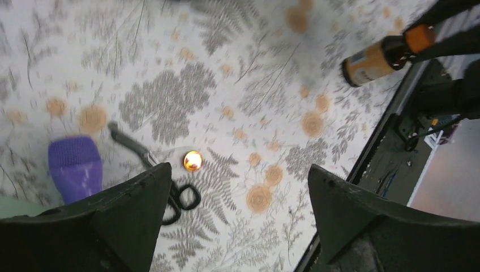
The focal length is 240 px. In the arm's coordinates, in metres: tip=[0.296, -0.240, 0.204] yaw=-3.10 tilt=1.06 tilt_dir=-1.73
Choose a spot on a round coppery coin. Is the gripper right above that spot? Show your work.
Round coppery coin: pixel (193, 160)
Spot straight below the gripper: (191, 172)
Error right in the picture ≈ 0.001 m
Error up in the picture ≈ 0.015 m
Picture right, in the arm's axes = (cos(yaw), sin(yaw)) = (cos(-3.10), sin(-3.10)) = (-0.999, -0.042)
Picture up, in the arm's axes = (-sin(yaw), cos(yaw)) = (0.042, -0.999)
Move = error right × picture right + error up × picture up = 0.001 × (-0.999, -0.042) + 0.015 × (0.042, -0.999) = (0.000, -0.015) m
Target = tip + move = (0.296, -0.240) + (0.000, -0.015) = (0.296, -0.255) m
Length of the move = √(0.000² + (-0.015)²) = 0.015 m
Lined up (within 0.02 m)? 0.015 < 0.02, so yes
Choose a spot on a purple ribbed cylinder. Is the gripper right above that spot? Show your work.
Purple ribbed cylinder: pixel (76, 168)
Spot straight below the gripper: (191, 172)
Error right in the picture ≈ -0.120 m
Error up in the picture ≈ 0.002 m
Picture right, in the arm's axes = (cos(yaw), sin(yaw)) = (cos(-3.10), sin(-3.10)) = (-0.999, -0.042)
Picture up, in the arm's axes = (-sin(yaw), cos(yaw)) = (0.042, -0.999)
Move = error right × picture right + error up × picture up = -0.120 × (-0.999, -0.042) + 0.002 × (0.042, -0.999) = (0.120, 0.003) m
Target = tip + move = (0.296, -0.240) + (0.120, 0.003) = (0.416, -0.237) m
Length of the move = √(0.120² + 0.003²) = 0.120 m
Lined up (within 0.02 m)? 0.120 ≥ 0.02, so no
